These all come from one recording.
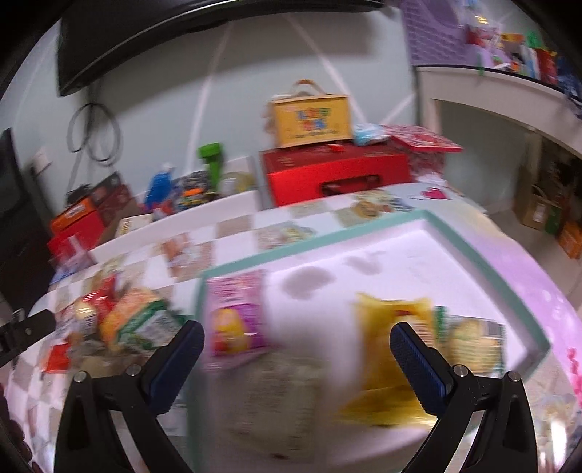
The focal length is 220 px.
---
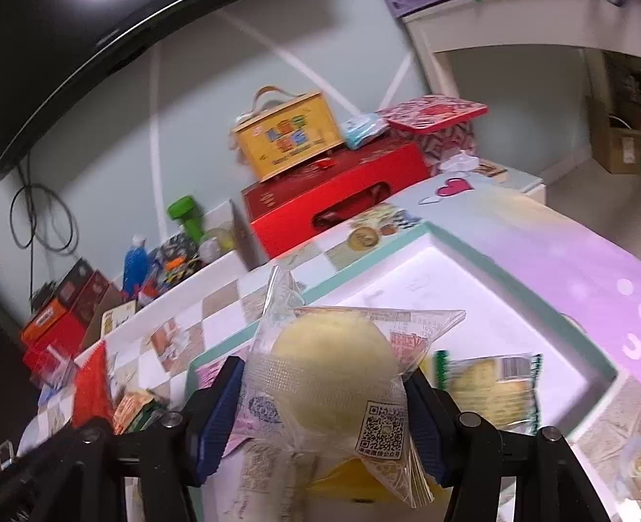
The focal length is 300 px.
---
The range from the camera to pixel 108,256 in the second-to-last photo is 35.8cm.
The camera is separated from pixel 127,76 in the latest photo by 47.9cm.
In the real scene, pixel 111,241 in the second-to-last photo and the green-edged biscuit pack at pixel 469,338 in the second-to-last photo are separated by 56.6cm, point to point.
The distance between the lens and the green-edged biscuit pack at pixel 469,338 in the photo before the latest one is 12.4cm.
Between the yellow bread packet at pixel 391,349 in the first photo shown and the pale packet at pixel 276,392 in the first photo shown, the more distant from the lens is the pale packet.
